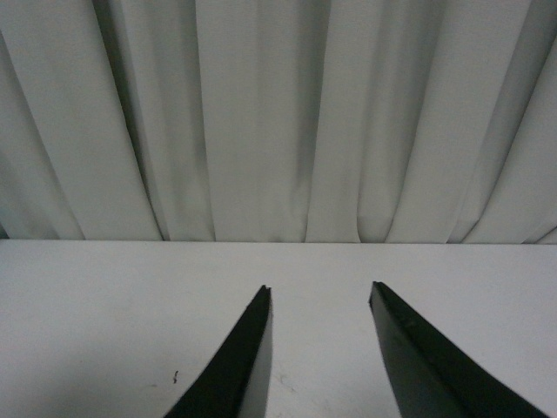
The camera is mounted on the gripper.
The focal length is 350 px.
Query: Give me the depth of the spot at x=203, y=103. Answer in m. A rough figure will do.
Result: 0.40
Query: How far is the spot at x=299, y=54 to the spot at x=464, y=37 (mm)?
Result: 170
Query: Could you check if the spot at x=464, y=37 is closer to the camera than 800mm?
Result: yes
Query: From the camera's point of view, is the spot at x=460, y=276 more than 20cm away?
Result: yes
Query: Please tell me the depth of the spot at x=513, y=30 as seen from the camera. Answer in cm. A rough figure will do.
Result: 35
